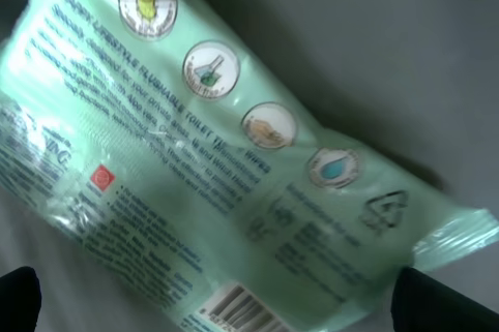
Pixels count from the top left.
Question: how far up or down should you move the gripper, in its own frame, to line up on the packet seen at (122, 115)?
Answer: 48 mm up

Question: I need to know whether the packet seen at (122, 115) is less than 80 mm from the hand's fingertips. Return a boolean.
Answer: True

